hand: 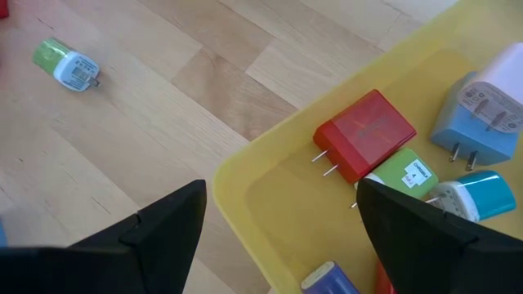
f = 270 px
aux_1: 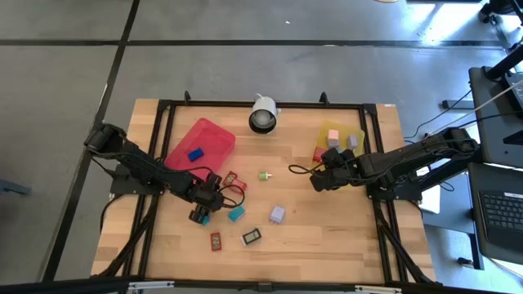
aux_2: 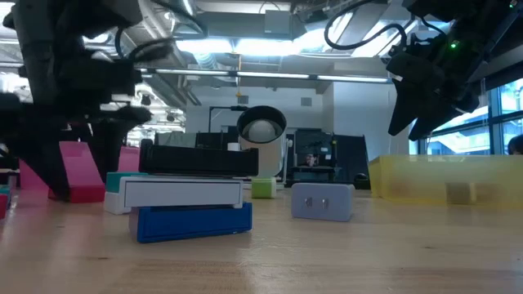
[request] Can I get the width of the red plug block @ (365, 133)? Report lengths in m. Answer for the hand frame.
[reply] 0.059 meters
